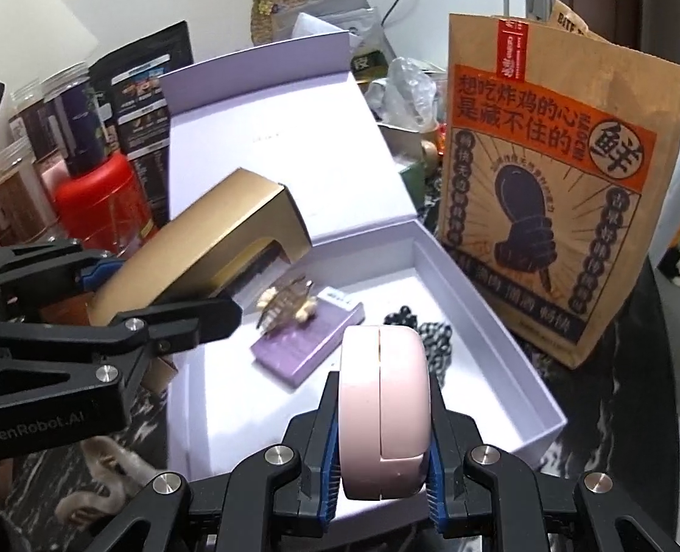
Operator: What's the camera depth reading for the spot at (472,430)?
Robot: 0.085 m.
Operator: How much distance lies between the spot at (472,430) and the spot at (77,283), point to point?
Robot: 0.177 m.
Operator: Camera-to-spot at (77,283) range?
Robot: 0.149 m.
Operator: Need the closer of the spot at (240,151) and the spot at (543,350) to the camera.
Robot: The spot at (543,350).
Operator: is the spot at (630,94) nearer to camera compared to the spot at (606,295)
Write 1 for yes and 0 for no.
Robot: 1
Operator: How far back from the lens is the spot at (575,314)?
Robot: 0.224 m.
